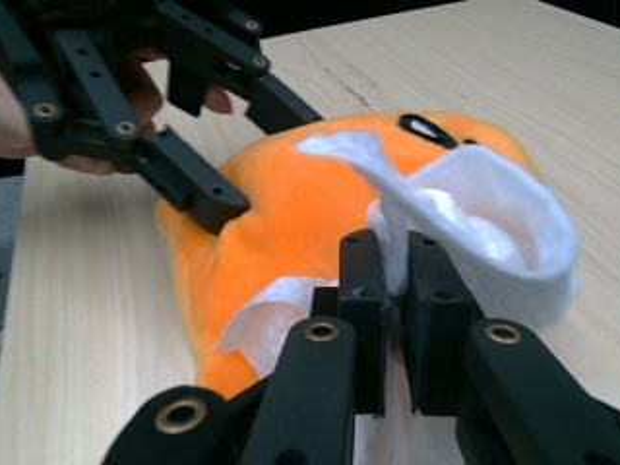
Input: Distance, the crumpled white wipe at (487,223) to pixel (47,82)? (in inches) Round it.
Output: 6 in
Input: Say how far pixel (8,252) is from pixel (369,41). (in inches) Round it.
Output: 49 in
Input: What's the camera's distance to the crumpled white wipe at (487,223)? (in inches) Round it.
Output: 4 in
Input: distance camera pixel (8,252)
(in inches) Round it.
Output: 49 in
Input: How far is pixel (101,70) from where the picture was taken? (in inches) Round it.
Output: 6 in
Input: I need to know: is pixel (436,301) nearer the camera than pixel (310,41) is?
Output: Yes
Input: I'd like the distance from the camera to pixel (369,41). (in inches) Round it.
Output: 18 in
